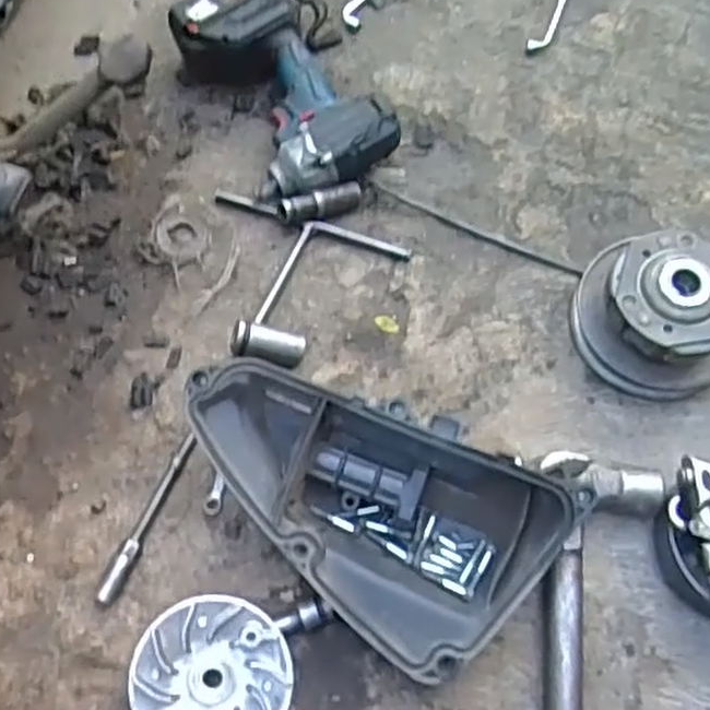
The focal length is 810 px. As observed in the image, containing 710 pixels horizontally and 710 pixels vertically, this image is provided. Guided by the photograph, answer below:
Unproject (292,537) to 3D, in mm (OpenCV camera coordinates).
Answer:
(-45, 130, 571)

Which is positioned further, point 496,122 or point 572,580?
point 496,122

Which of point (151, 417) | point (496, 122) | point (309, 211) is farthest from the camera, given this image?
point (496, 122)

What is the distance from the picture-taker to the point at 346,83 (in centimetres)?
84.0

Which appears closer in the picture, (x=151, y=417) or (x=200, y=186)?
(x=151, y=417)

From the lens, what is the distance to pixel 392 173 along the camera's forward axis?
0.80m

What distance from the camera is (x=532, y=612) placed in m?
0.61

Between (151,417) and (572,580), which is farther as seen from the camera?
(151,417)

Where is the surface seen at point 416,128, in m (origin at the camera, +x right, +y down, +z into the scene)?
(0.062, -0.230, 0.821)

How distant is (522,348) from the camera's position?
71.1cm

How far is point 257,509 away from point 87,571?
0.15 m

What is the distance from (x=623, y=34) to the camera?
88.3 cm

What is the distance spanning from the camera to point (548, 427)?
675mm

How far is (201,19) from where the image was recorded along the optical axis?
776 mm

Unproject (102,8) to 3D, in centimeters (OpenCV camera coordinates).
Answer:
(-27.4, -37.6, 86.9)

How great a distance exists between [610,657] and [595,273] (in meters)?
0.31

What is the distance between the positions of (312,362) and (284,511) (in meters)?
0.15

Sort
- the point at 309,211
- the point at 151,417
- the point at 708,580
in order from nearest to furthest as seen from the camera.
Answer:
the point at 708,580, the point at 151,417, the point at 309,211

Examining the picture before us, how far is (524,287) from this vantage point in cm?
73.7

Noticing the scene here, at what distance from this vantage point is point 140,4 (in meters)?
0.88

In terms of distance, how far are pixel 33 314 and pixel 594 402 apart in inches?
19.44

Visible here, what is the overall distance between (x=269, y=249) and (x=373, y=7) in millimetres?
330

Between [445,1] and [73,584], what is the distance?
2.309 feet
